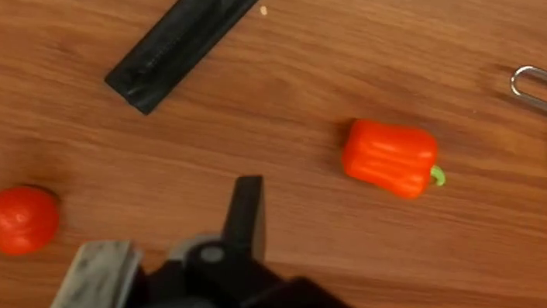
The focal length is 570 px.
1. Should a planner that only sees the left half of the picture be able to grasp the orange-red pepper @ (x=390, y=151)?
No
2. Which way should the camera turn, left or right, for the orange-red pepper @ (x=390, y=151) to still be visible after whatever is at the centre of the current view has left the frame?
Right
